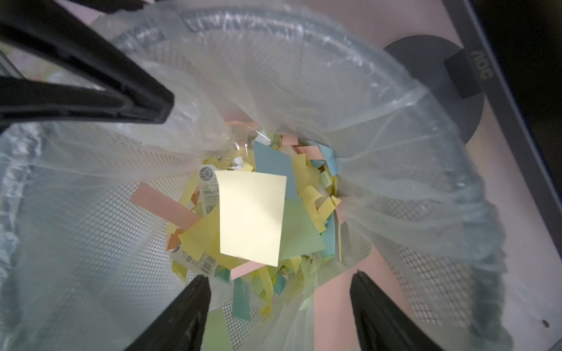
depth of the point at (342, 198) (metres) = 0.21
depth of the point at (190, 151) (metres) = 0.20
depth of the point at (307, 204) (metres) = 0.21
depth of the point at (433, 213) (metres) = 0.10
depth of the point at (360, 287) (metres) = 0.09
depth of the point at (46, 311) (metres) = 0.11
